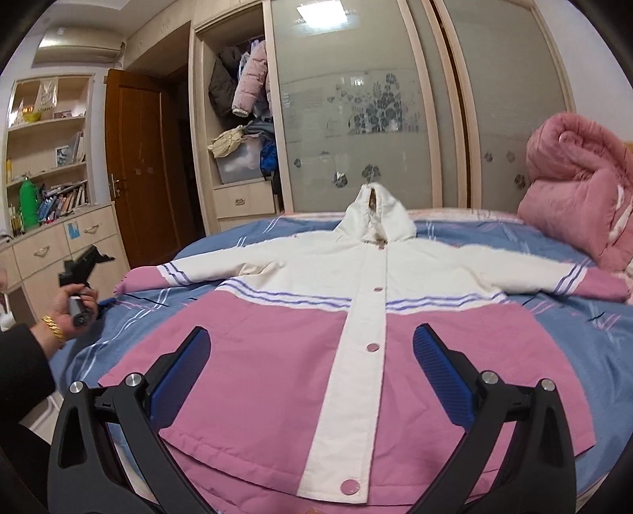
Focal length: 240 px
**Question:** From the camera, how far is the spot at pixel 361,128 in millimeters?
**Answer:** 1034

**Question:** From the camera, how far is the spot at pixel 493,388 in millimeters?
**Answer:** 56

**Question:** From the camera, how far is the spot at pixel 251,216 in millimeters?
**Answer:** 1415

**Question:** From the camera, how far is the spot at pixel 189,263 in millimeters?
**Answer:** 538

